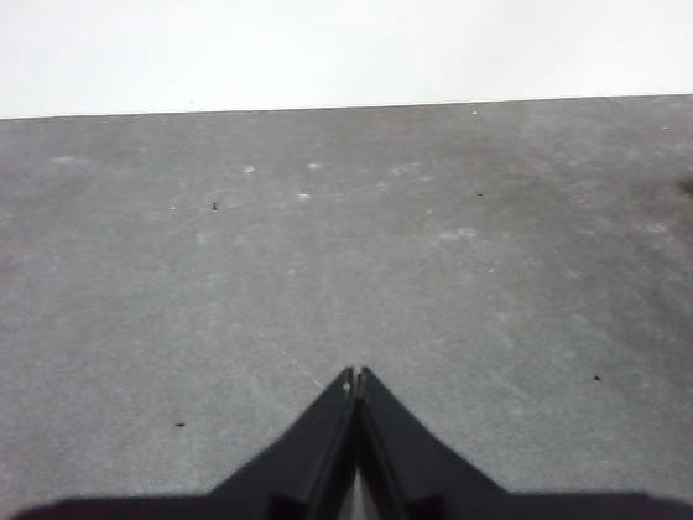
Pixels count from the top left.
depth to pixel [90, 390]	29.5 cm.
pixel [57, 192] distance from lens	50.9 cm.
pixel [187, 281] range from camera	38.5 cm.
